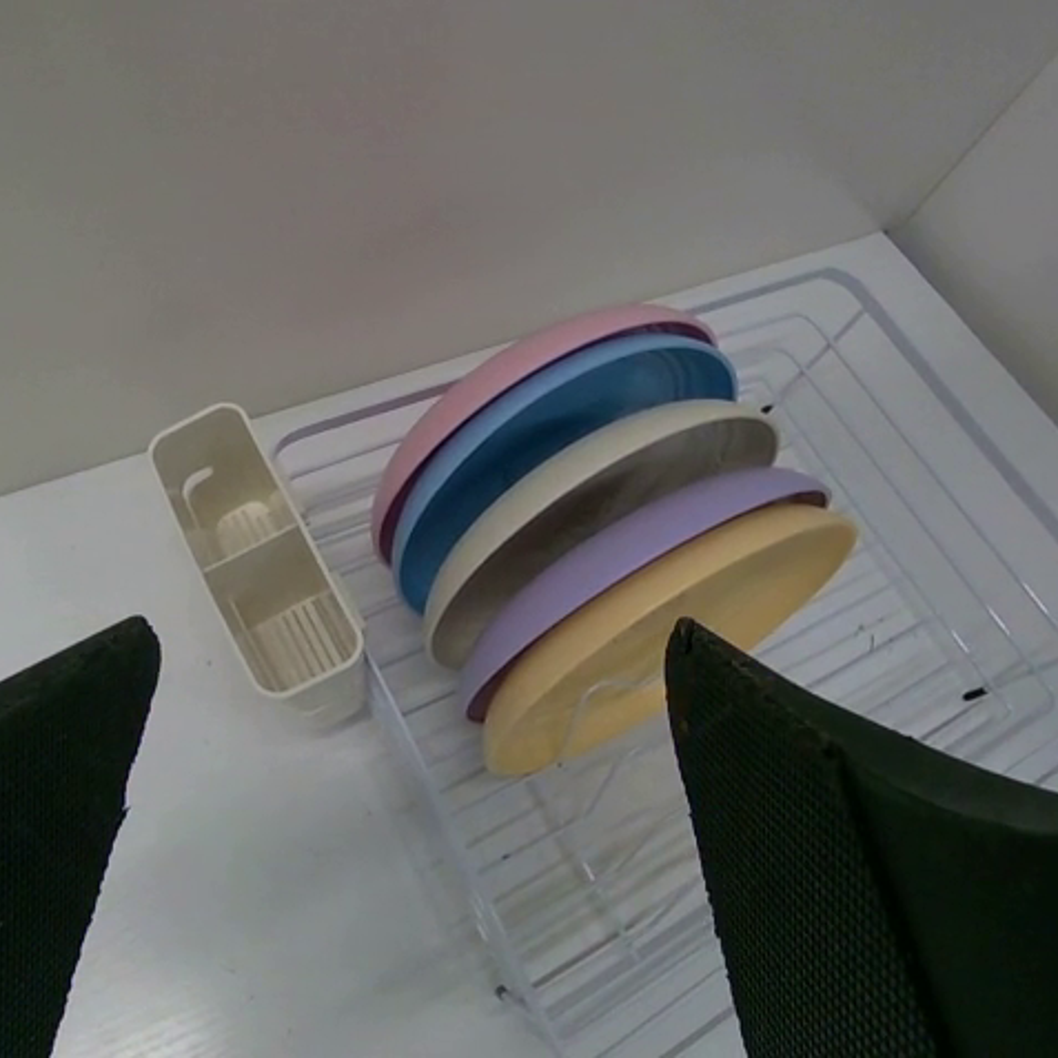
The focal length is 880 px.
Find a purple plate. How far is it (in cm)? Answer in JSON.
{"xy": [633, 542], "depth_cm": 32.6}
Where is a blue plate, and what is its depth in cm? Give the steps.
Location: (613, 380)
Opposite edges: (393, 547), (699, 342)
Span in pixels = √((699 − 393)² + (547 − 342)²) = 368 px
Real span ≈ 16.1 cm
Distance = focal length × real span ÷ span in pixels = 880 × 16.1 ÷ 368 = 38.5 cm
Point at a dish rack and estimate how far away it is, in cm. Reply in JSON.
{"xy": [968, 631], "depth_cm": 58.3}
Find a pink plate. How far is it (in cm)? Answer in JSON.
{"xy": [524, 358], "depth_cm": 35.3}
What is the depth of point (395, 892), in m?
0.432
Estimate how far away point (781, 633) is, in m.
0.552
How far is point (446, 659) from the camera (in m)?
0.419
